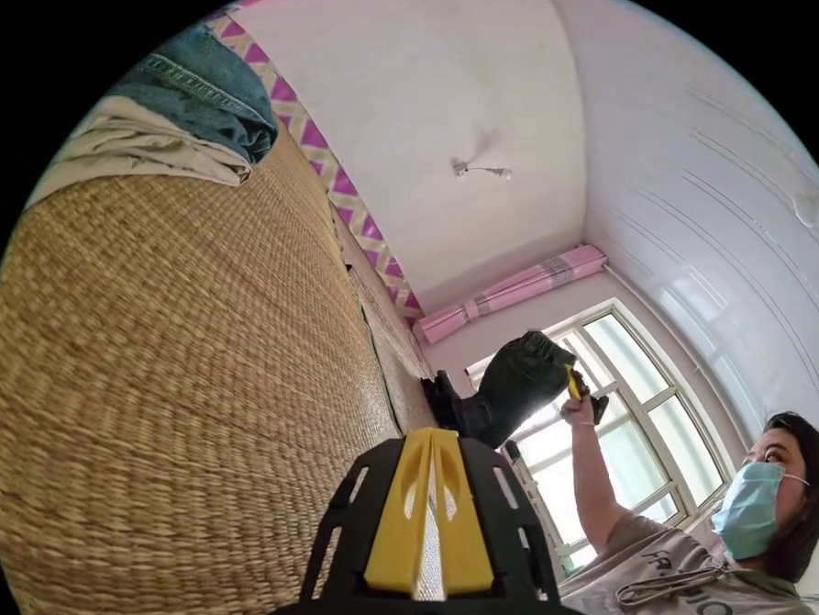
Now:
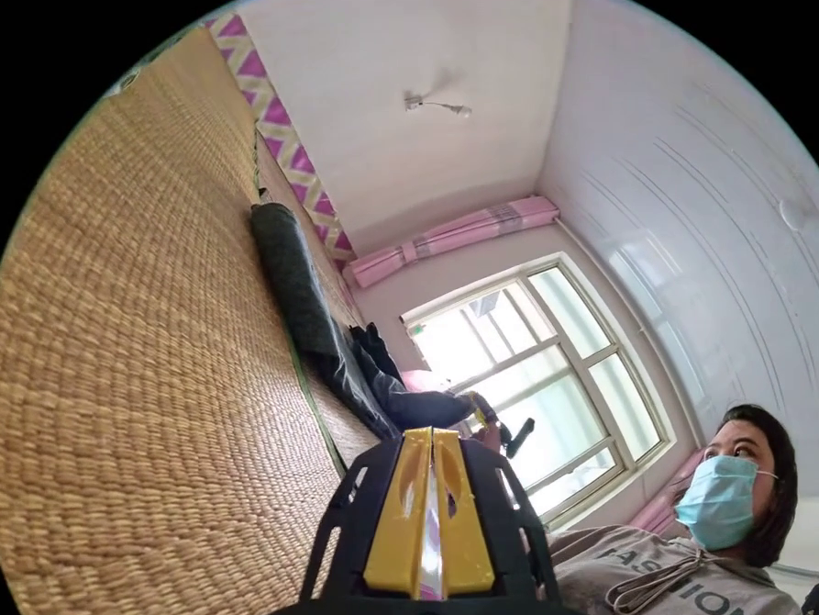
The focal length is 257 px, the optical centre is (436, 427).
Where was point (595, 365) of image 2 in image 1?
[655, 409]
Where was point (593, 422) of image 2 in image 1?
[655, 468]
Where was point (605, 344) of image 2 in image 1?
[664, 387]
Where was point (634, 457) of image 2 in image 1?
[696, 502]
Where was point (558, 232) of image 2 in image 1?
[609, 279]
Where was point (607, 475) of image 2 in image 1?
[671, 521]
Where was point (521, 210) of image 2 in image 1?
[571, 261]
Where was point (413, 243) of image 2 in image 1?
[474, 301]
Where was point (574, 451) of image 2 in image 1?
[639, 497]
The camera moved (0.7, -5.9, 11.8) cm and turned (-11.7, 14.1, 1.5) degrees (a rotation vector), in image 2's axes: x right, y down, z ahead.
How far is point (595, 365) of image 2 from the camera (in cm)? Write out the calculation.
In image 1: (655, 409)
Lens distortion: too large to triangulate
Depth by eye ≈ 236.6 cm
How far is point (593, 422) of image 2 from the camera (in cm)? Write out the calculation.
In image 1: (655, 468)
Lens distortion: too large to triangulate
Depth by eye ≈ 235.1 cm
